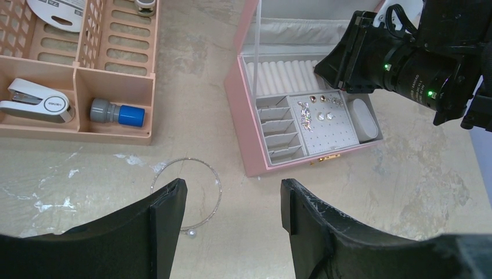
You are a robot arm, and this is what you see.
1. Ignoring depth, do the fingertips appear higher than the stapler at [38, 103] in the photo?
No.
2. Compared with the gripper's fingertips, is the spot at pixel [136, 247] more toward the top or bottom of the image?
The spot at pixel [136, 247] is nearer the bottom of the image than the gripper's fingertips.
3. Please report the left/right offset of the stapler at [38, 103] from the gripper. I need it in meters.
Approximately 0.235 m to the left.
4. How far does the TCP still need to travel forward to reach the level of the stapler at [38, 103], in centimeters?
Approximately 14.2 cm.
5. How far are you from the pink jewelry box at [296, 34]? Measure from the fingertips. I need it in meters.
Something like 0.307 m.
